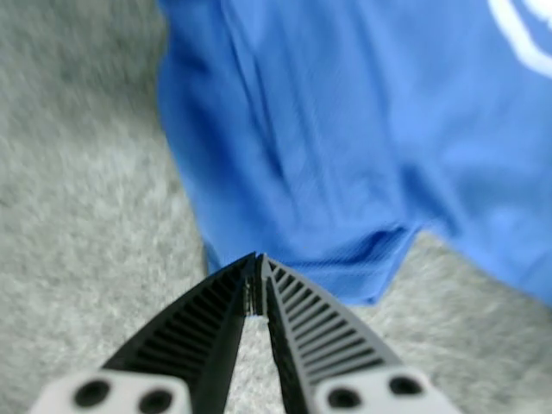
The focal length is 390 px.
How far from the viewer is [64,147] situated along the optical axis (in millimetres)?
153

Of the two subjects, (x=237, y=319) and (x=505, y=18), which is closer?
(x=237, y=319)

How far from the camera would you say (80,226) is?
0.523ft

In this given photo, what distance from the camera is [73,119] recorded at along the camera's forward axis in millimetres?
152

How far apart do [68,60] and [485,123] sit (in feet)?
0.561

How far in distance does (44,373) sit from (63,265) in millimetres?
51

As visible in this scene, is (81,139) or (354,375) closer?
(354,375)

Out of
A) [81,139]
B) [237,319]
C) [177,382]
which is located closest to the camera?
[177,382]

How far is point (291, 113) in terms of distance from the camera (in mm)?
161

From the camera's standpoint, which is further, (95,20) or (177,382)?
(95,20)

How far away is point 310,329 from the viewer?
3.63 inches

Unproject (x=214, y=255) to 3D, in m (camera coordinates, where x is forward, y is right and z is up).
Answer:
(0.167, -0.023, -0.022)

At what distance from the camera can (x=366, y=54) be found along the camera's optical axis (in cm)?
15.8

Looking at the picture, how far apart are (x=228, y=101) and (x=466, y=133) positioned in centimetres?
10.3

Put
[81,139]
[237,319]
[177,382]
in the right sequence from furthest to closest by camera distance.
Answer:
1. [81,139]
2. [237,319]
3. [177,382]

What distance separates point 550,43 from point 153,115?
167 mm

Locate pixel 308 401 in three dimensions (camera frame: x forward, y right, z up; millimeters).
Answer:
(73, 7, -36)

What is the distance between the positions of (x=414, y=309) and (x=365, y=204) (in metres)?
0.050

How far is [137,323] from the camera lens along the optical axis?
0.169m

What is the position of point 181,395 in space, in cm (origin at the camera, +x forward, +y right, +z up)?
(7.0, -1.6, -3.4)

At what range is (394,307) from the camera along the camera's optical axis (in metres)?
0.170

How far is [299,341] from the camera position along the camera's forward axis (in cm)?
8.9

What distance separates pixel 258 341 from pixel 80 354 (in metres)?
0.077
